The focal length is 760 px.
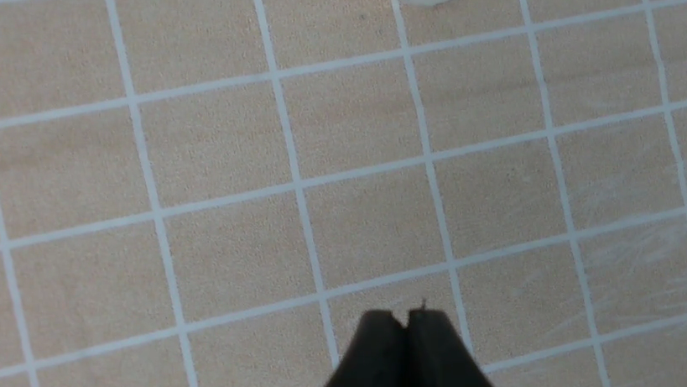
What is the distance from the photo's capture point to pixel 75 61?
253 mm

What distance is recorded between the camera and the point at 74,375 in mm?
252

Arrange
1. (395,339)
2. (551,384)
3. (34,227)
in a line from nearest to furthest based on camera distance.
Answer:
(395,339), (34,227), (551,384)

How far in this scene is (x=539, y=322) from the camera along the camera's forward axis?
27.3 cm

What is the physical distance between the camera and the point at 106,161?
0.832 feet

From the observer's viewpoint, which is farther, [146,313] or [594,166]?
[594,166]

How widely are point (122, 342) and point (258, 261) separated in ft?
0.166

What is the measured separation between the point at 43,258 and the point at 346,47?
122 millimetres

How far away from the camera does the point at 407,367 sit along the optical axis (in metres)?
0.097

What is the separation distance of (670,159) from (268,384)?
0.553 feet

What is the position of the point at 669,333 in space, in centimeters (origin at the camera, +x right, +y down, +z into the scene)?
(12.2, 5.3, 27.9)

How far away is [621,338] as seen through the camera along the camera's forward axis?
0.908 feet

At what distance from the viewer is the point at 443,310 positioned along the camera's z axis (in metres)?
0.268

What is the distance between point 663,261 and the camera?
10.99 inches

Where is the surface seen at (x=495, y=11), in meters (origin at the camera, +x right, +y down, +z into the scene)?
(0.055, -0.066, 0.272)

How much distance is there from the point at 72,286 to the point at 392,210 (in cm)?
10.8

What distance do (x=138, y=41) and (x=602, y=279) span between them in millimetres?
184

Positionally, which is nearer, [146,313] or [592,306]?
[146,313]

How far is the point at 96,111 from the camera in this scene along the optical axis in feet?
0.832

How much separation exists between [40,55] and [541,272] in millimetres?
186

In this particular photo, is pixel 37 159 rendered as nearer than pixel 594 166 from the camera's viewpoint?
Yes

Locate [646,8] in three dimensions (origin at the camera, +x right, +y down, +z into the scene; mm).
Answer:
(114, -70, 279)

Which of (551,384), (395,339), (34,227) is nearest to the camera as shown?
(395,339)
